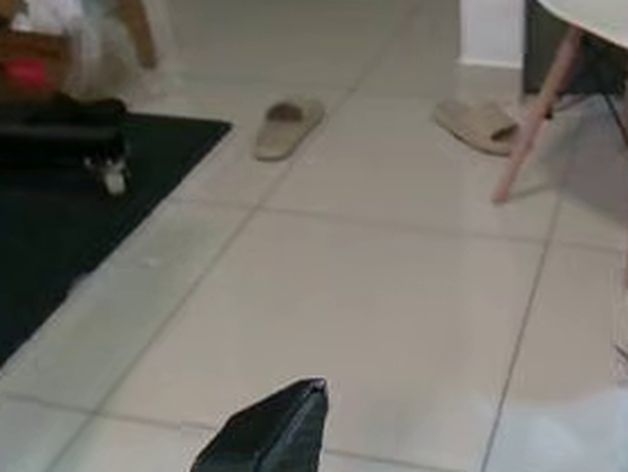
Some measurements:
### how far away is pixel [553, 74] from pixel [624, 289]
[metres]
About 0.356 m.

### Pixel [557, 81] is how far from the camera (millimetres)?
About 1417 mm.

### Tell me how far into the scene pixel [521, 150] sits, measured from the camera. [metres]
About 1.515 m.

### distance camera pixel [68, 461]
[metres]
About 1.201 m.

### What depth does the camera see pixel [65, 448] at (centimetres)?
About 122.1 cm.

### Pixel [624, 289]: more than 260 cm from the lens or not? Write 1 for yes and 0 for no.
0

